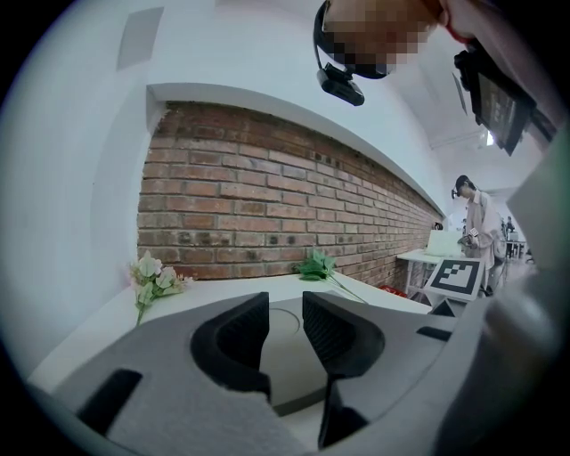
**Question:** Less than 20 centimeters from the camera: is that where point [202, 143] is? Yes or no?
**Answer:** No.

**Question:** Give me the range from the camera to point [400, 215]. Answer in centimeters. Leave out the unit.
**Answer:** 103.0

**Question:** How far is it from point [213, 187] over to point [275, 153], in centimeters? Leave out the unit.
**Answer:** 29.2

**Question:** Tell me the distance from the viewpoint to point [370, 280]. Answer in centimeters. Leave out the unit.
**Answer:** 81.0

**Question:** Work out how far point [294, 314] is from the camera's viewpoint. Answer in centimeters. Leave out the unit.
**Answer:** 21.3

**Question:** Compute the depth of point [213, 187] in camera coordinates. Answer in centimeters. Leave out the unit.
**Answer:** 43.1

